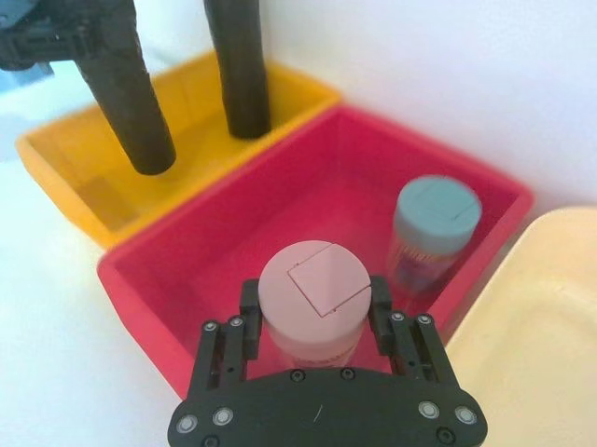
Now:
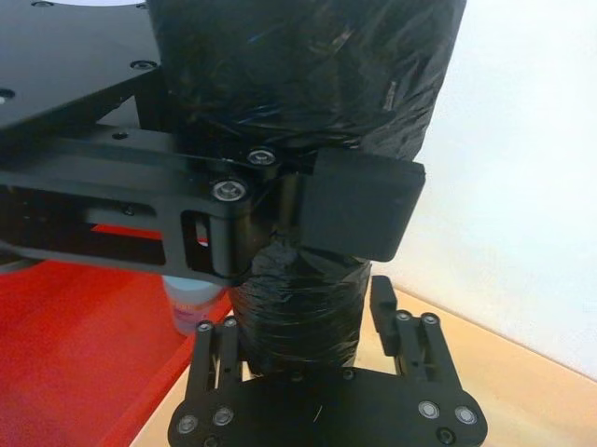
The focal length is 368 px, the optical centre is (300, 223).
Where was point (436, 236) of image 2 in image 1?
out of view
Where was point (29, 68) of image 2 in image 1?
out of view
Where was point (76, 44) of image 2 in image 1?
out of view
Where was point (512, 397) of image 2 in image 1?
out of view
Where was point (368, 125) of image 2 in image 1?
out of view
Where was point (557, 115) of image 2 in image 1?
out of view
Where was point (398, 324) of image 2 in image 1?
on the gripper
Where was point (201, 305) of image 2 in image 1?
[443, 258]
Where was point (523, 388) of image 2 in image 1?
out of view
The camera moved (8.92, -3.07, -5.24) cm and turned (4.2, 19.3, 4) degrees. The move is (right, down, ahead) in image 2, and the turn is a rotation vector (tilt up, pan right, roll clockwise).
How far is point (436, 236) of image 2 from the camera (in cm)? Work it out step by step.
In image 1: out of view, so can't triangulate
Depth ≈ 26.9 cm
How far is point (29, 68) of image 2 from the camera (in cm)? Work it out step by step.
In image 1: out of view, so can't triangulate
Depth ≈ 6.6 cm
